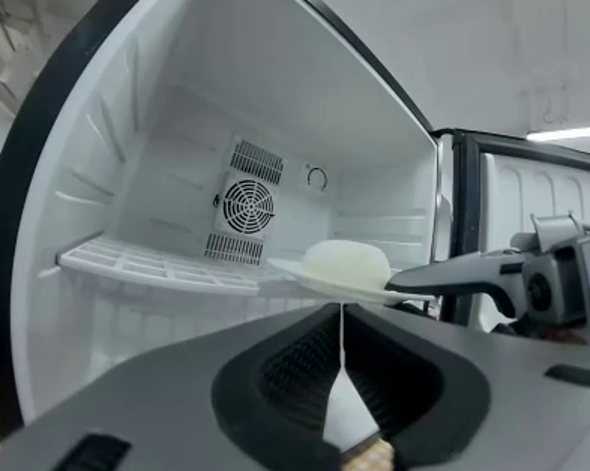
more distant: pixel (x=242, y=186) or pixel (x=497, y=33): Pixel (x=497, y=33).
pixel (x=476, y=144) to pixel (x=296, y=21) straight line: 11.1 inches.
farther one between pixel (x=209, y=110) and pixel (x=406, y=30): Pixel (x=406, y=30).
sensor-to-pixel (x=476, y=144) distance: 9.3 inches.
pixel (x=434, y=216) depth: 10.9 inches.
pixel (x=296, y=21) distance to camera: 5.6 inches.
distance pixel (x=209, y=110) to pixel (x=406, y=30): 111.9 inches.
